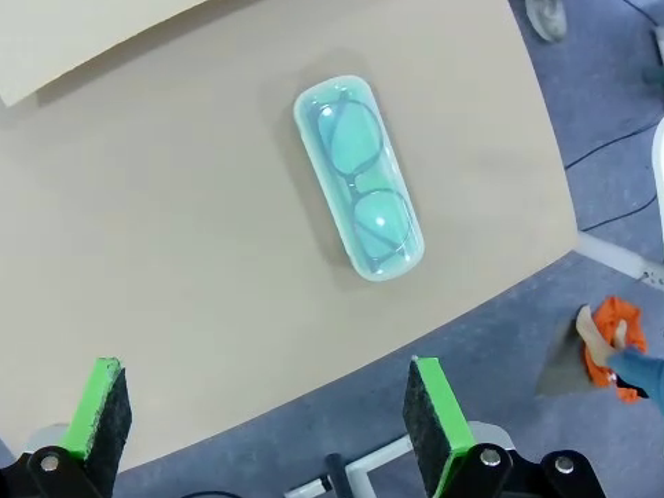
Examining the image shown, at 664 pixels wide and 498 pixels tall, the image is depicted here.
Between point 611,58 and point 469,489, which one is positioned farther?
point 611,58

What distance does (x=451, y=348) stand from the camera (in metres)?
1.539

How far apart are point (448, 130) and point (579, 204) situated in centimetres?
130.4

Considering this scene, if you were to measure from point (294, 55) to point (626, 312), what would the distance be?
5.769ft

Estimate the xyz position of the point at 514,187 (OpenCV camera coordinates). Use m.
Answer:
(0.166, -0.055, 0.428)

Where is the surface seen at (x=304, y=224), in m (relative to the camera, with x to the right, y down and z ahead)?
(-0.022, -0.019, 0.395)

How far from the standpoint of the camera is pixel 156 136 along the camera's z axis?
13.89 inches

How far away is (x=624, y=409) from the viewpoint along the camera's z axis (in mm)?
1852

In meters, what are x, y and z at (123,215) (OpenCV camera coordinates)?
(-0.162, -0.026, 0.362)

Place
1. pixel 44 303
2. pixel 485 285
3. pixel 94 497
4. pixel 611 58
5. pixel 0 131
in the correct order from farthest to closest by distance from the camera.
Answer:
pixel 611 58 → pixel 485 285 → pixel 44 303 → pixel 0 131 → pixel 94 497

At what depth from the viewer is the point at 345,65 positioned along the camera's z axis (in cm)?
36.9

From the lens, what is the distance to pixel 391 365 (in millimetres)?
1510

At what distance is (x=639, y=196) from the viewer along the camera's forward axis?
1.550 m

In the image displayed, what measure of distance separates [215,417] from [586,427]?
191.8 centimetres

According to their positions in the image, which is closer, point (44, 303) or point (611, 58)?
point (44, 303)

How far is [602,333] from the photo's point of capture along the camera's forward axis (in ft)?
5.345

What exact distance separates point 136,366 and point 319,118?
0.255m

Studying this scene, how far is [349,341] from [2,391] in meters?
0.327

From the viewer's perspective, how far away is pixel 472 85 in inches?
15.55

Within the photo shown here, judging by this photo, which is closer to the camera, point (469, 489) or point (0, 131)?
point (469, 489)

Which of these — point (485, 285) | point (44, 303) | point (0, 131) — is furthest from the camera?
point (485, 285)

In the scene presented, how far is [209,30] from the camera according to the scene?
1.116ft

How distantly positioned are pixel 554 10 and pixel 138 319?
1397 millimetres
